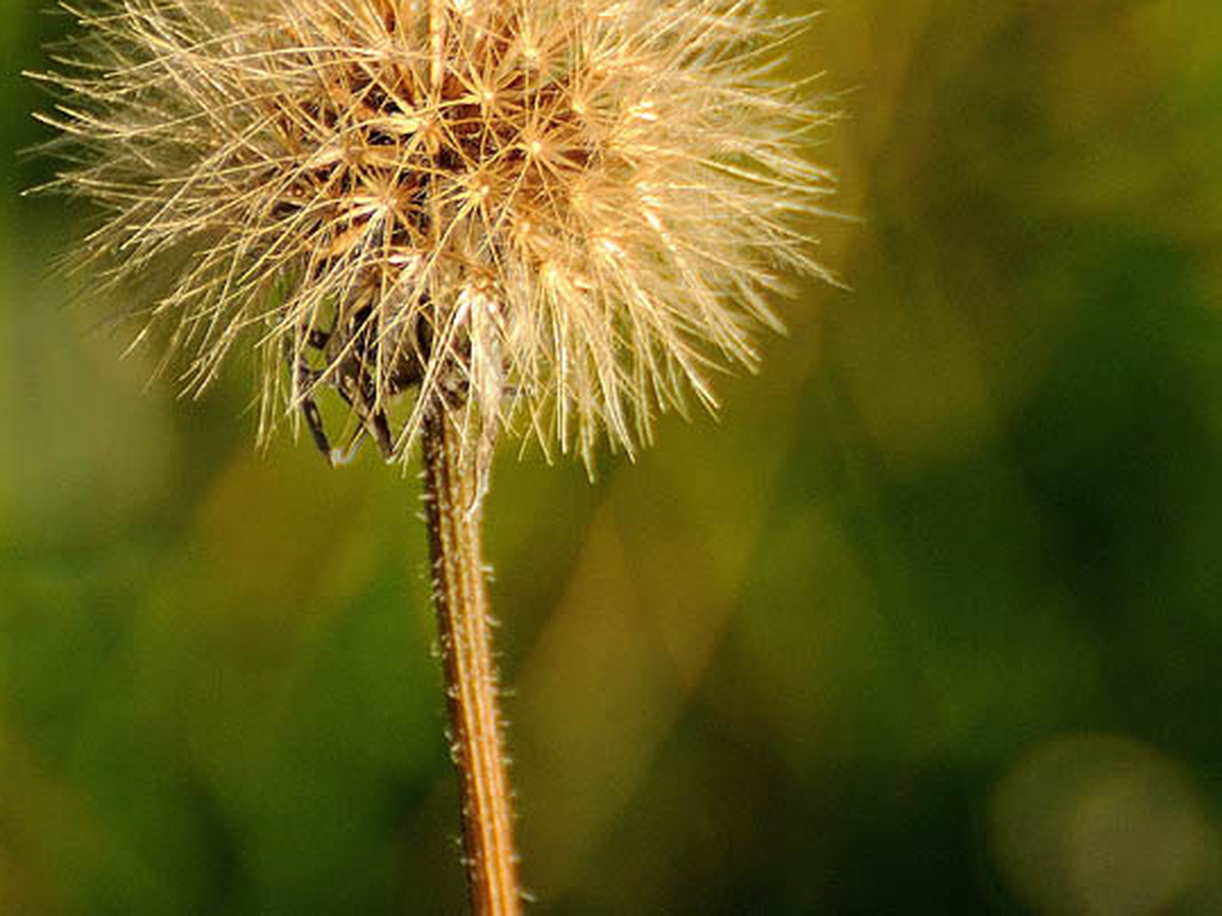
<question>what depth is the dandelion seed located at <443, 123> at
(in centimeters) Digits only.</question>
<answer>7.9</answer>
